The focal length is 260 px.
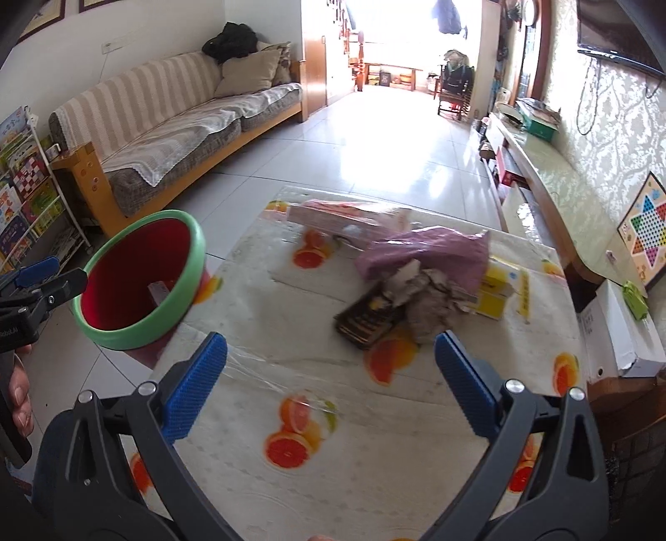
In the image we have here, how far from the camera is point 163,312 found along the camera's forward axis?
242 mm

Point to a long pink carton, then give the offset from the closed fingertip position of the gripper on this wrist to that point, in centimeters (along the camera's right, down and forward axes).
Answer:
(346, 217), offset (1.7, -8.9, 17.7)

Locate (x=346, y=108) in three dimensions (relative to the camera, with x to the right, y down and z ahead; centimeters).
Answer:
(15.9, -162.7, 239.9)

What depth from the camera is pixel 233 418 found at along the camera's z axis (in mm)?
194

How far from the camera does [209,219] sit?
1096mm

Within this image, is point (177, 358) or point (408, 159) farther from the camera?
point (408, 159)

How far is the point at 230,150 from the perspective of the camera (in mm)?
1303

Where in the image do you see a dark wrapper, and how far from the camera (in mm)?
(366, 321), 254 mm

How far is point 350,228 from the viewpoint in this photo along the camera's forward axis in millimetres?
305

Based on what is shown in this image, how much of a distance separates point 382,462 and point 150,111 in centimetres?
185.5

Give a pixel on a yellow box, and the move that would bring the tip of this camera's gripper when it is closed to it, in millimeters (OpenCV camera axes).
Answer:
[495,291], offset (192, 0, 125)

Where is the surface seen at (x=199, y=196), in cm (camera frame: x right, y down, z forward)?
(-72.0, -35.0, 123.6)

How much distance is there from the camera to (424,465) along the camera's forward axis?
16.2cm

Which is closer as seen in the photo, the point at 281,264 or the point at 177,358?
the point at 177,358

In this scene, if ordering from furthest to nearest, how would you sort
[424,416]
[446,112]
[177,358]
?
[446,112] > [177,358] > [424,416]

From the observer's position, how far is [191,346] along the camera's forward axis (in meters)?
0.242

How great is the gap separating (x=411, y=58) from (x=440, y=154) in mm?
3124

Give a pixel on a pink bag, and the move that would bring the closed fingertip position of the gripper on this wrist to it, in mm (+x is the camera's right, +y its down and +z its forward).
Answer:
(425, 250), offset (90, -47, 109)

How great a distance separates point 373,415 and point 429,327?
100mm

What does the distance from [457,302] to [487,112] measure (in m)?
3.102

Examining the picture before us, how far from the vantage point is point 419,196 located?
122.4cm
